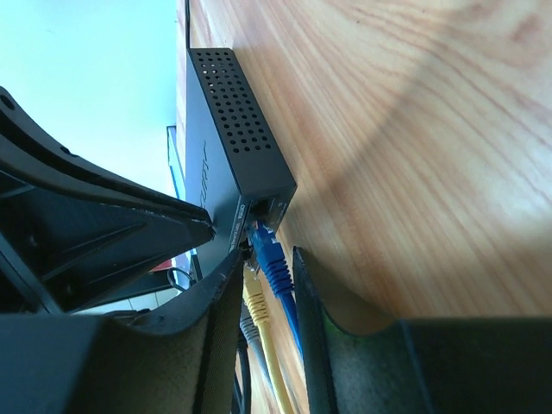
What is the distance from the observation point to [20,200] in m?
0.14

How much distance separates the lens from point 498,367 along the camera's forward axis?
0.100 feet

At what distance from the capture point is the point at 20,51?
13.95 inches

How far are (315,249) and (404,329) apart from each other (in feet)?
0.34

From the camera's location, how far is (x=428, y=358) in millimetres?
31

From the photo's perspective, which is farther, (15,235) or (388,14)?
(15,235)

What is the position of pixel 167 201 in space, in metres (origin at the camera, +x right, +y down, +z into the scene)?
(-0.056, -0.002, 0.179)

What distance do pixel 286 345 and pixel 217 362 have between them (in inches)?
5.10

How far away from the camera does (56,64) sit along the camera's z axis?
37.9cm

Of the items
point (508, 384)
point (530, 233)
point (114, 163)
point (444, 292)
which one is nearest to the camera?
point (508, 384)

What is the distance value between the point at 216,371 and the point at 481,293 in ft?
0.19

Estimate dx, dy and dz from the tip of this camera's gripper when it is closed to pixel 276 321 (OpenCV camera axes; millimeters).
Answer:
(4, 48, 48)

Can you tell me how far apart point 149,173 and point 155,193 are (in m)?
0.47

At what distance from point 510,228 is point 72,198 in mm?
157

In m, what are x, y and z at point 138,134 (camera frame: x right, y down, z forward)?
(-0.208, -0.111, 0.518)

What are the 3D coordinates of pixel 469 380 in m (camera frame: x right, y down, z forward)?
(0.018, 0.016, 0.030)

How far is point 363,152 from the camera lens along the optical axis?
3.79 inches

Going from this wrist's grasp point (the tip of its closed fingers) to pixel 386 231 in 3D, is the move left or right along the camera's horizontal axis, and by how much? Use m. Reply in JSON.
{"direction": "right", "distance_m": 0.033}

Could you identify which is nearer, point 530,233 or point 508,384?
point 508,384

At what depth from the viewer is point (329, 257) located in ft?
0.41

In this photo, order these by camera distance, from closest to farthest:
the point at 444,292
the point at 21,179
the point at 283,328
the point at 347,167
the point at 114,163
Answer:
the point at 444,292 < the point at 347,167 < the point at 21,179 < the point at 283,328 < the point at 114,163

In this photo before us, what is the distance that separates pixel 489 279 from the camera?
0.218 ft

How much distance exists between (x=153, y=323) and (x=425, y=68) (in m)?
0.07

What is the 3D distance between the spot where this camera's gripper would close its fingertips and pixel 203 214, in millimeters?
57

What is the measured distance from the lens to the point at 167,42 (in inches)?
15.69

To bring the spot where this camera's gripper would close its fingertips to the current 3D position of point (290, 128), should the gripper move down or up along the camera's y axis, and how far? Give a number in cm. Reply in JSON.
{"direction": "up", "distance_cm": 5.2}

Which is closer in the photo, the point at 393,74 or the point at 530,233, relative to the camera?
the point at 530,233
